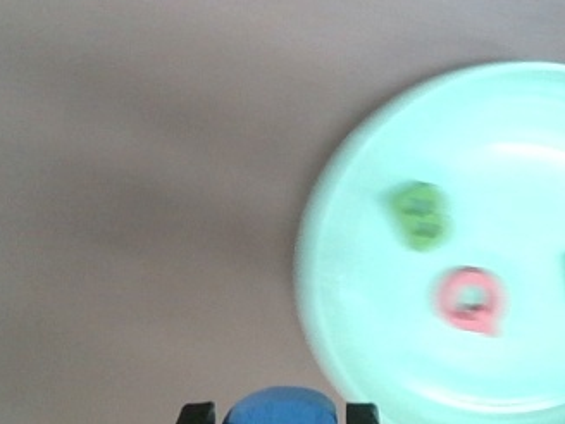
Depth check: which is nearer the camera, the point at (x=260, y=373) or the point at (x=407, y=28)? Reply in plain English.
Answer: Between the point at (x=260, y=373) and the point at (x=407, y=28), the lens is nearest to the point at (x=407, y=28).
For this image, determine the depth of the point at (x=240, y=252). Reply in plain English.
Answer: By my estimate, the point at (x=240, y=252) is 34.0 cm from the camera.
So how far away from us is the point at (x=433, y=392) in this picture? Reply in plain English.
Answer: The point at (x=433, y=392) is at a depth of 33.8 cm.
How far is the point at (x=252, y=224) from me, looking through this camera? Reply in plain English.
Answer: Measured from the camera, the point at (x=252, y=224) is 33.6 cm away.
